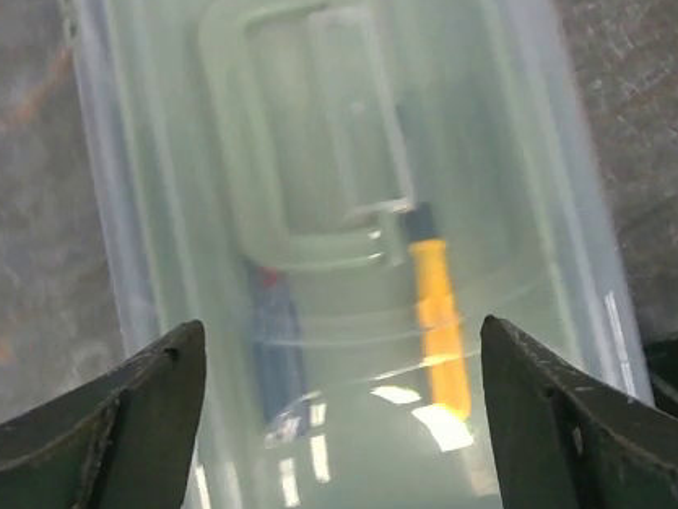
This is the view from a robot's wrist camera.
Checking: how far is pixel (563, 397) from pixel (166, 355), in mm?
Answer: ~72 mm.
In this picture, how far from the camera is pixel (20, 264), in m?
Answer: ~0.422 m.
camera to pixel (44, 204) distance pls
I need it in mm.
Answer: ~429 mm.
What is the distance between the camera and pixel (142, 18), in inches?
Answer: ~11.9 in.
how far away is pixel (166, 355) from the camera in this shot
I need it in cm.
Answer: ~12.2 cm.
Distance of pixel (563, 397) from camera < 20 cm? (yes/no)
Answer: Yes.
